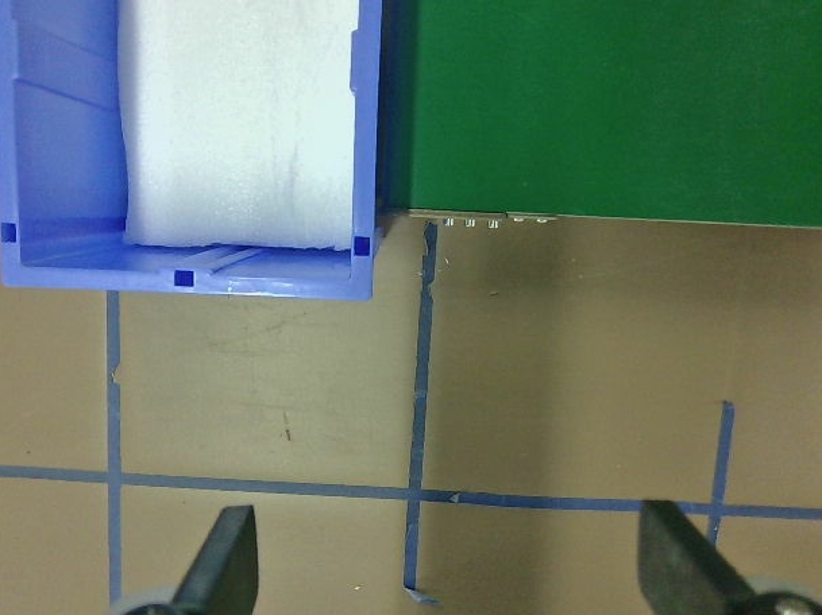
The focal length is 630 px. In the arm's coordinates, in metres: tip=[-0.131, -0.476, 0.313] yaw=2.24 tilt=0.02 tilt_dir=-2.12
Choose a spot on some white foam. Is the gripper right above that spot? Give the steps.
White foam: pixel (242, 101)
Spot straight below the gripper: (415, 327)
Gap right in the picture ≈ -0.114 m
Gap up in the picture ≈ 0.164 m
Picture right, in the arm's axes = (cos(yaw), sin(yaw)) = (cos(2.24), sin(2.24)) = (-0.620, 0.784)
Picture up, in the arm's axes = (-sin(yaw), cos(yaw)) = (-0.784, -0.620)
Move = gap right · picture right + gap up · picture up = -0.114 · (-0.620, 0.784) + 0.164 · (-0.784, -0.620) = (-0.058, -0.191) m
New position = tip + move = (-0.131, -0.476) + (-0.058, -0.191) = (-0.189, -0.667) m
Distance to move = √((-0.058)² + (-0.191)²) = 0.200 m
Lined up (within 0.02 m)? 0.200 ≥ 0.02, so no
